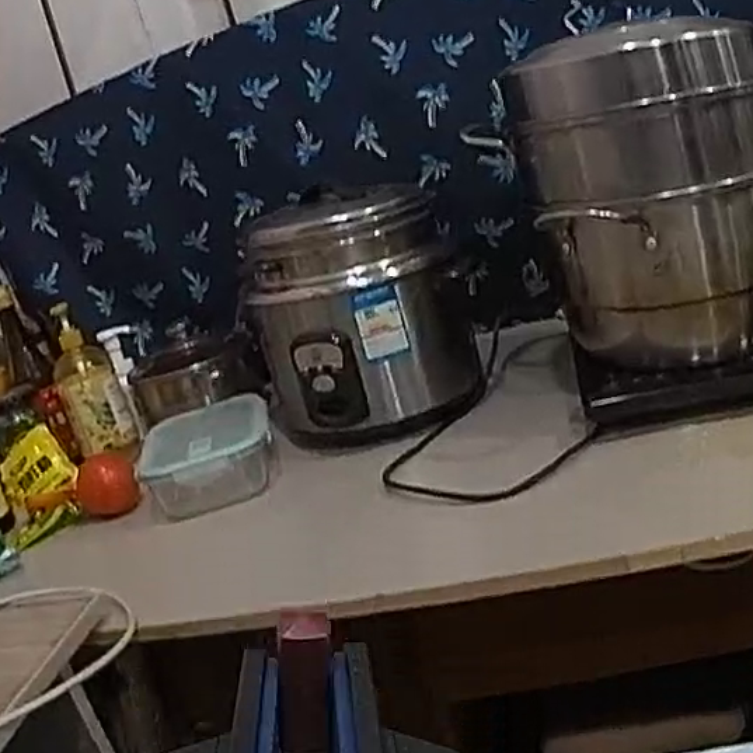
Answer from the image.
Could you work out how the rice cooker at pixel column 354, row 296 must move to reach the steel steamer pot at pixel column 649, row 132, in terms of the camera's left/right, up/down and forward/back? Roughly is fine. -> 25 cm right; 12 cm up; 21 cm back
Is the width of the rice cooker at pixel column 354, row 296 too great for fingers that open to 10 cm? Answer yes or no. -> yes
